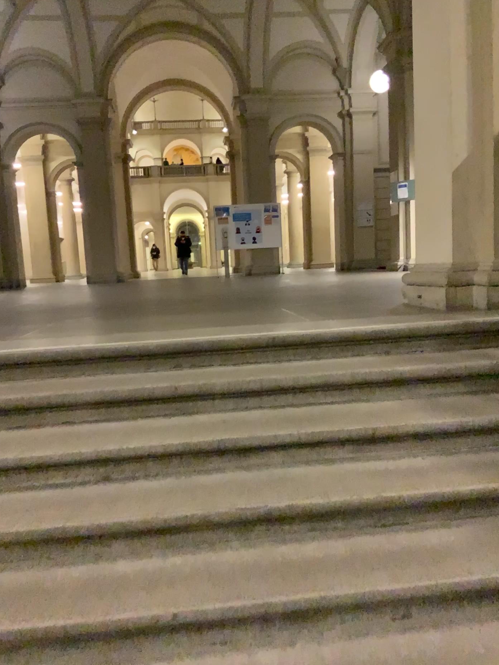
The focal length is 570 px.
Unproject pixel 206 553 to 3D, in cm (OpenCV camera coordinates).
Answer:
(-14, 72, 186)

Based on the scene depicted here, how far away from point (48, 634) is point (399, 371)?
1708 millimetres

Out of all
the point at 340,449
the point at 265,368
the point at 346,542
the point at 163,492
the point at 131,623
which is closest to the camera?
the point at 131,623

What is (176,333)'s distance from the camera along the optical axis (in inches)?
117

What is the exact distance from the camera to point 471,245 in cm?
347

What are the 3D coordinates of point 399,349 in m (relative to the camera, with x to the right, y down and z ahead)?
(0.73, 0.08, 2.79)

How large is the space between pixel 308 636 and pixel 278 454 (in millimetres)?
704

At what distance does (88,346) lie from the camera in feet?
9.17

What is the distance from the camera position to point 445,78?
11.6 ft

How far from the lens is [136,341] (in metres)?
2.84

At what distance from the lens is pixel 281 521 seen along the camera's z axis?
6.62ft

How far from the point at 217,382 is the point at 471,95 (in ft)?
7.74

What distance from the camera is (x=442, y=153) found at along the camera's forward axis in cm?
363

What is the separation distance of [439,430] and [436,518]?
1.42ft

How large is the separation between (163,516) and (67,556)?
0.34m

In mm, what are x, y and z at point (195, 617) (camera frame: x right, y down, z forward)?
(-154, 818, 1648)

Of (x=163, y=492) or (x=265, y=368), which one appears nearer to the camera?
(x=163, y=492)

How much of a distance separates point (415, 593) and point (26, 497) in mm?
1308

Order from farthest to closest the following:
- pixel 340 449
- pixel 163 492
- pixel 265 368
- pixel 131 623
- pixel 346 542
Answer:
1. pixel 265 368
2. pixel 340 449
3. pixel 163 492
4. pixel 346 542
5. pixel 131 623

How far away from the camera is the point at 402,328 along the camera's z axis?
287 centimetres

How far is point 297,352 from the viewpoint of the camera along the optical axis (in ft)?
9.24

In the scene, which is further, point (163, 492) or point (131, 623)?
point (163, 492)

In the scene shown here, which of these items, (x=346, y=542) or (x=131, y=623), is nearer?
(x=131, y=623)
